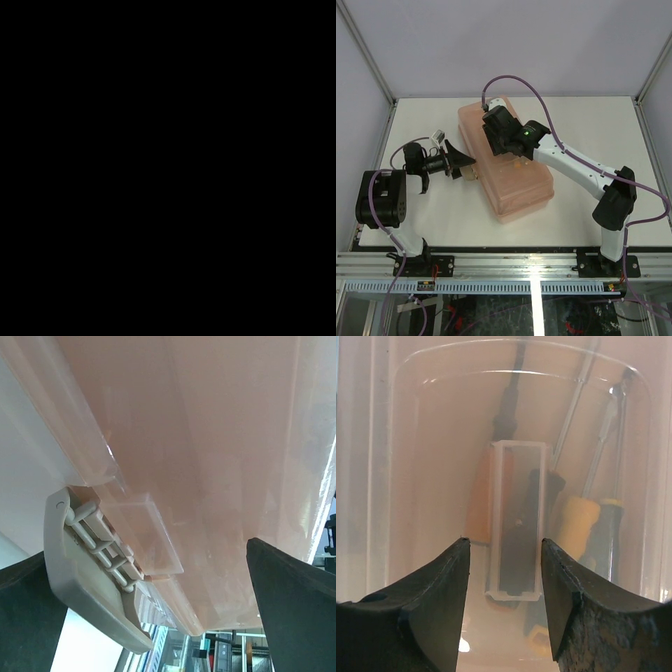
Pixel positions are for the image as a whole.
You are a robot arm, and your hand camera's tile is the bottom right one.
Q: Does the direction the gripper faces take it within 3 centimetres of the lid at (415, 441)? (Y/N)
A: N
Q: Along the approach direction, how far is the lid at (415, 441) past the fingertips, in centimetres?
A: around 6.9 centimetres
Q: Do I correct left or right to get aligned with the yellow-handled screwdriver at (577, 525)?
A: right
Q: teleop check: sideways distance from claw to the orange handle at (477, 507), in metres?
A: left: 0.017 metres
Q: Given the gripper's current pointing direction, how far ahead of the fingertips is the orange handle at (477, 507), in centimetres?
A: around 3.7 centimetres
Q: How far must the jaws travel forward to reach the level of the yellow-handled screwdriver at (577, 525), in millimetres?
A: around 34 millimetres
